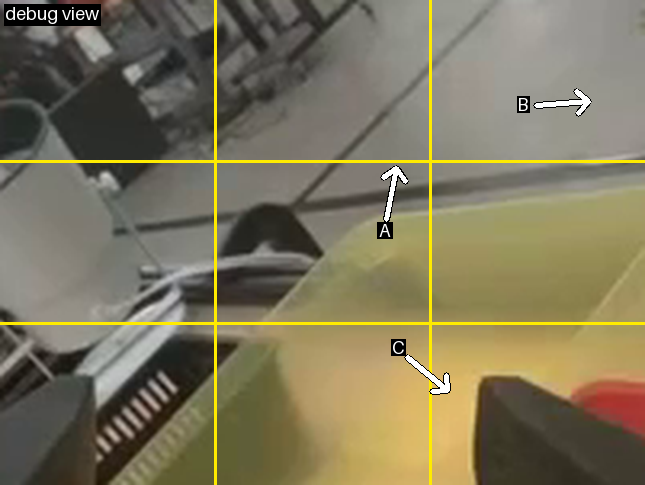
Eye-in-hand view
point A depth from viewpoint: 3.32 m
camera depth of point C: 0.48 m
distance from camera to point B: 2.92 m
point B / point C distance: 2.57 m
